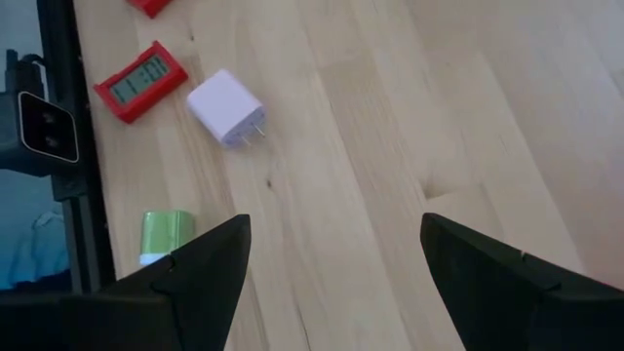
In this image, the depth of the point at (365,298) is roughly 22.5 cm.
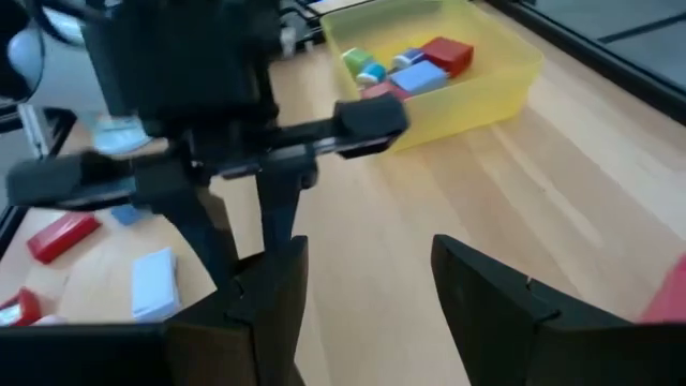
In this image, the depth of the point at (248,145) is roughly 16.5 cm.
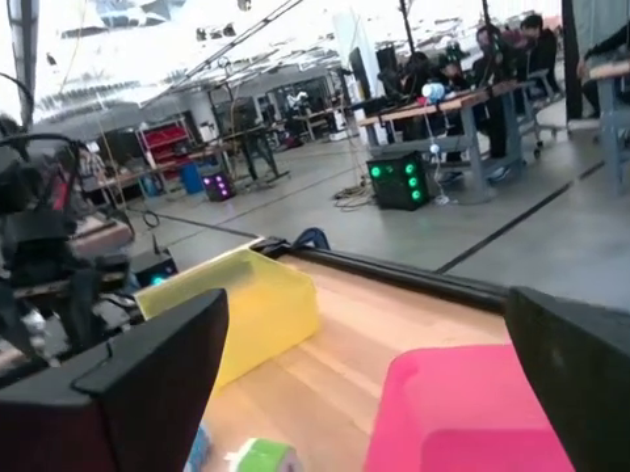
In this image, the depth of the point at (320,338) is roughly 50.6 cm.
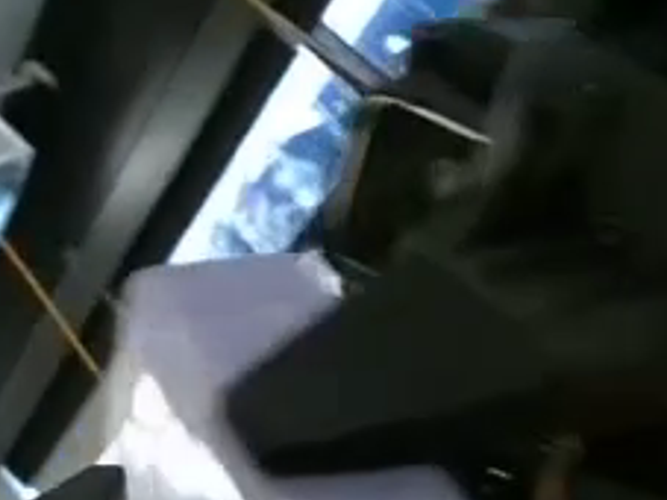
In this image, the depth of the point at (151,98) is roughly 359.9 cm.
